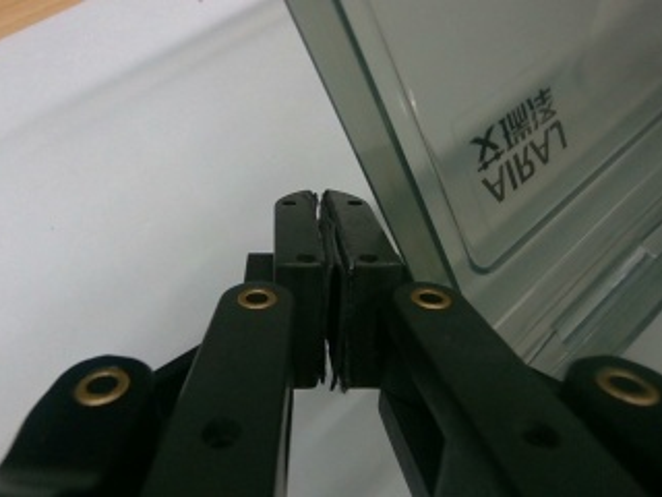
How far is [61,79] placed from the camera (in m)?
0.172

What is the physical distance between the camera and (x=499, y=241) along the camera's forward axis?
0.131 meters

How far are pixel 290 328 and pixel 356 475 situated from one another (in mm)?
73

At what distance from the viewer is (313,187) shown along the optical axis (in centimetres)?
16.2

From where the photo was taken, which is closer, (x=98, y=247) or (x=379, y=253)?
(x=379, y=253)

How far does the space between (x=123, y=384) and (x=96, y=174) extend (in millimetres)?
120

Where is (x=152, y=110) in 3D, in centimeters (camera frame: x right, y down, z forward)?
(-7.0, -5.4, 17.0)

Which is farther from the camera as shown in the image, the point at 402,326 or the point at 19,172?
the point at 19,172

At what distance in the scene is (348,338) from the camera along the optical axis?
0.086 metres

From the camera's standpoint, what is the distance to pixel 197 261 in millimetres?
144

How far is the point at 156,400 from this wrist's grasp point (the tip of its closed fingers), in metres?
0.057

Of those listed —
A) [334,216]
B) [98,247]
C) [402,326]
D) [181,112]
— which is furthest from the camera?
[181,112]

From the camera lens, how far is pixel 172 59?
184 mm

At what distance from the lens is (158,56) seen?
0.601ft

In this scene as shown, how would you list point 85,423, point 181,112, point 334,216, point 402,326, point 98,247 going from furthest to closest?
point 181,112 → point 98,247 → point 334,216 → point 402,326 → point 85,423

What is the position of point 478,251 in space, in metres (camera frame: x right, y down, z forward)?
(0.040, 0.001, 0.128)

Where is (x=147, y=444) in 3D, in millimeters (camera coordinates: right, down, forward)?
(-24, 26, 56)

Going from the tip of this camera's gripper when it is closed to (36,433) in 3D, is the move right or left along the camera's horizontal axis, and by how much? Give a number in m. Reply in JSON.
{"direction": "left", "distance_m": 0.028}

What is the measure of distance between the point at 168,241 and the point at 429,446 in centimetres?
10.7

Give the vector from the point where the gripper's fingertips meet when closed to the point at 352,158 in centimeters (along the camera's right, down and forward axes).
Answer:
(1.4, -2.9, 6.2)

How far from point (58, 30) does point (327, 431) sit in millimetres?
198

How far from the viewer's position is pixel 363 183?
16.6 cm

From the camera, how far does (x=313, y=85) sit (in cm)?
18.4

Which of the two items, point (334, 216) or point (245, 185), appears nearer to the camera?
point (334, 216)

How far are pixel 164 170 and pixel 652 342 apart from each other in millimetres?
167

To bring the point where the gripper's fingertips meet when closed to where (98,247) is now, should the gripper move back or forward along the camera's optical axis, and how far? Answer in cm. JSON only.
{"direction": "forward", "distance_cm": 3.4}
